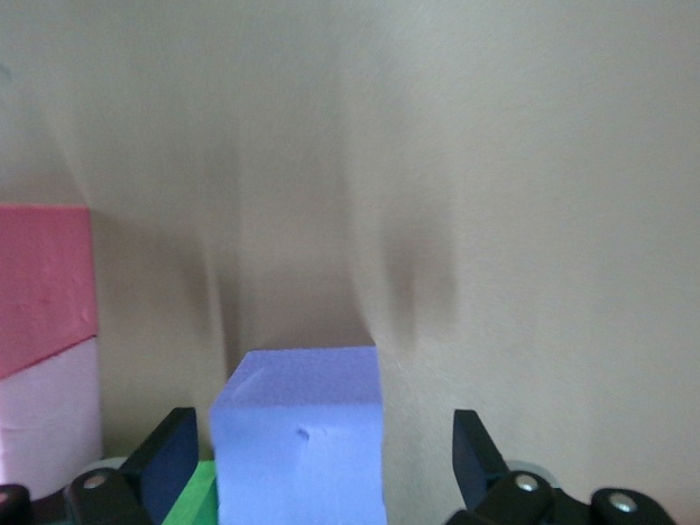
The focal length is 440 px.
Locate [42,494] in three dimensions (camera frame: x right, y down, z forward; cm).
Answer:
(-12.4, 9.3, 17.3)

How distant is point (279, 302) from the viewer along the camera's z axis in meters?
0.201

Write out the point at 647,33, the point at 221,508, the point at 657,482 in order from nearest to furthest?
the point at 221,508 < the point at 647,33 < the point at 657,482

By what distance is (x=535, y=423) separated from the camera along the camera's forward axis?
207mm

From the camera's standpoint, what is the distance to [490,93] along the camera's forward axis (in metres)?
0.189

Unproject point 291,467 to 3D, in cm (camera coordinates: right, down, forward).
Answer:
(-2.0, 6.9, 14.5)

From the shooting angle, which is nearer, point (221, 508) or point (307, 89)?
point (221, 508)

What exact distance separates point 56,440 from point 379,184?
174mm

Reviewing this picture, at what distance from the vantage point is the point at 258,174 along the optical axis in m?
0.195

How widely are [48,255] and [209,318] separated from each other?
69 mm

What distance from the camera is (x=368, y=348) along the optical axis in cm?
20.1

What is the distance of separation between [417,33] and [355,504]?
0.188 metres

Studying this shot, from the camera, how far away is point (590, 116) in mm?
189

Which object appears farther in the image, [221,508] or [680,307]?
[680,307]

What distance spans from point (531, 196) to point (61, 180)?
21.2cm

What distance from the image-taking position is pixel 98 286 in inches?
7.96

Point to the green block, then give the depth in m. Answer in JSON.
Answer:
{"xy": [192, 500], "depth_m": 0.180}

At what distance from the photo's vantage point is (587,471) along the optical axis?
0.210 m
